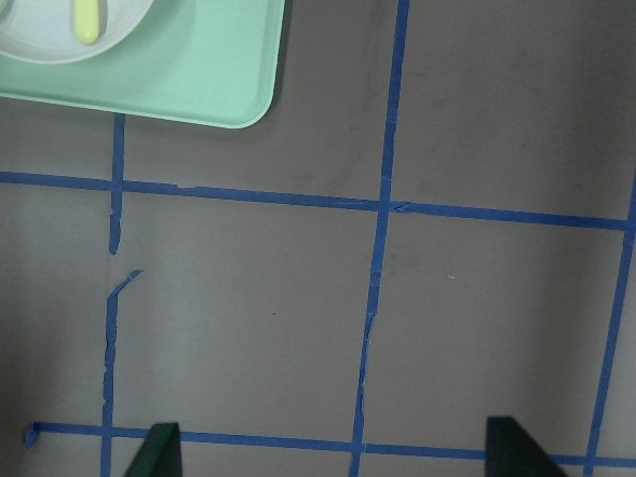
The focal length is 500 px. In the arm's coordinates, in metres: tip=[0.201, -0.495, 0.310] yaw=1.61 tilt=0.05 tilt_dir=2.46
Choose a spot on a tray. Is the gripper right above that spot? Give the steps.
Tray: at (198, 63)
Going straight down, the gripper lands at: (297, 290)
Offset right in the image: about -0.084 m
Offset up in the image: about 0.207 m
Image right, in the arm's axes = (cos(yaw), sin(yaw)) = (cos(1.61), sin(1.61)) = (-0.039, 0.999)
Image up, in the arm's axes = (-sin(yaw), cos(yaw)) = (-0.999, -0.039)
Move = offset right * image right + offset up * image up = -0.084 * (-0.039, 0.999) + 0.207 * (-0.999, -0.039) = (-0.204, -0.092) m
Goal = tip + move = (0.201, -0.495) + (-0.204, -0.092) = (-0.003, -0.587) m
Distance to move = sqrt((-0.204)^2 + (-0.092)^2) = 0.224 m
Lined up (within 0.02 m)? 0.224 >= 0.02, so no
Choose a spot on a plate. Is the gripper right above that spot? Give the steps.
Plate: at (35, 30)
Going straight down, the gripper lands at: (297, 290)
Offset right in the image: about -0.225 m
Offset up in the image: about 0.238 m
Image right, in the arm's axes = (cos(yaw), sin(yaw)) = (cos(1.61), sin(1.61)) = (-0.039, 0.999)
Image up, in the arm's axes = (-sin(yaw), cos(yaw)) = (-0.999, -0.039)
Move = offset right * image right + offset up * image up = -0.225 * (-0.039, 0.999) + 0.238 * (-0.999, -0.039) = (-0.229, -0.234) m
Goal = tip + move = (0.201, -0.495) + (-0.229, -0.234) = (-0.028, -0.729) m
Distance to move = sqrt((-0.229)^2 + (-0.234)^2) = 0.327 m
Lined up (within 0.02 m)? 0.327 >= 0.02, so no
